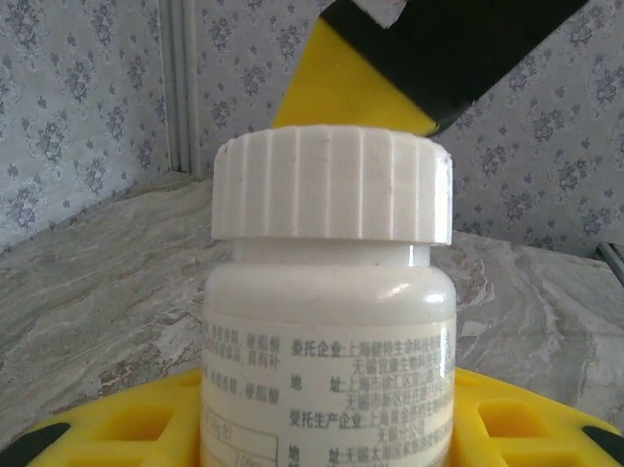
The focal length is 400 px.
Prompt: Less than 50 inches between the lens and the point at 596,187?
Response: Yes.

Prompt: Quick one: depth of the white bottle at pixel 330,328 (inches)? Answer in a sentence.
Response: The distance from the camera to the white bottle at pixel 330,328 is 1.9 inches.

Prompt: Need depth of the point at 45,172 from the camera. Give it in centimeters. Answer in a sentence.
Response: Relative to the camera, the point at 45,172 sits at a depth of 48.7 centimeters.

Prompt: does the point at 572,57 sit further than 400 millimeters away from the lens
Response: Yes.

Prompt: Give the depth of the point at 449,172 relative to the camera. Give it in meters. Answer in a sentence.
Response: From the viewpoint of this photo, the point at 449,172 is 0.063 meters away.

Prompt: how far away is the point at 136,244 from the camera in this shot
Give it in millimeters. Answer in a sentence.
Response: Measured from the camera, the point at 136,244 is 485 millimeters away.

